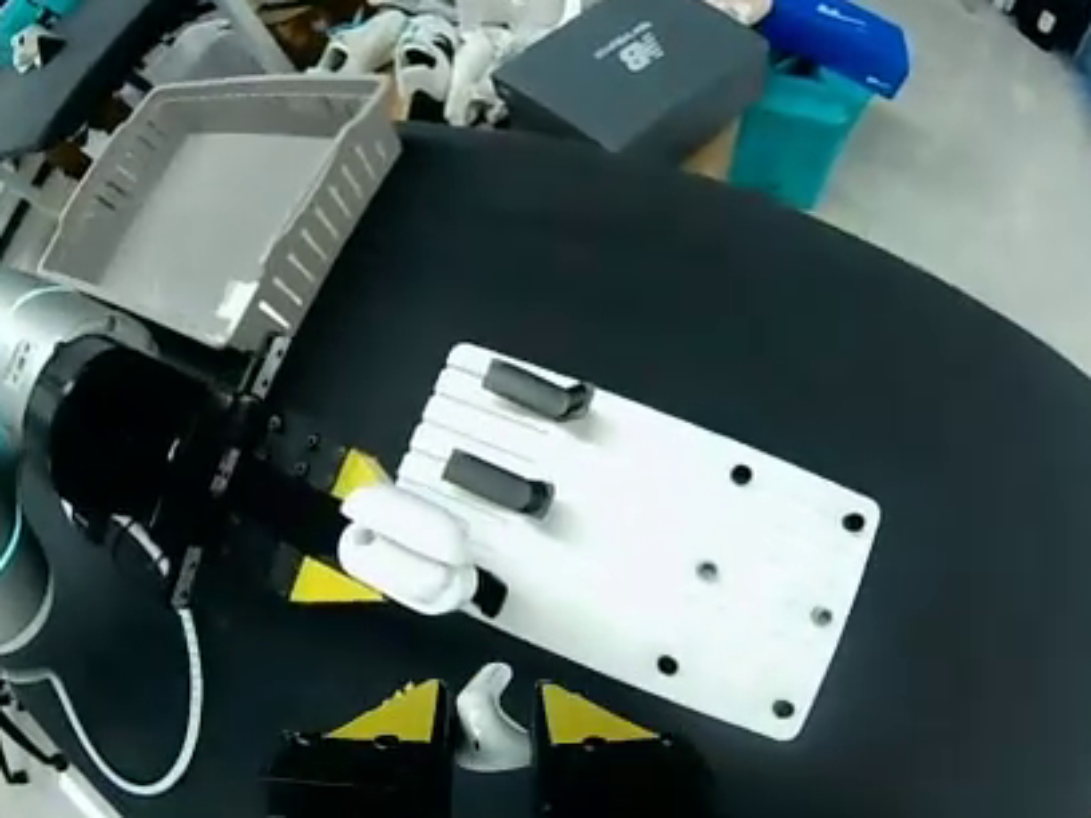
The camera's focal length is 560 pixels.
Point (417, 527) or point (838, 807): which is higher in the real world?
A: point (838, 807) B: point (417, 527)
B
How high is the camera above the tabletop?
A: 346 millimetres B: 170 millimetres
A
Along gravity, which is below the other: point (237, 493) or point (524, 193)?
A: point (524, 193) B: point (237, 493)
A
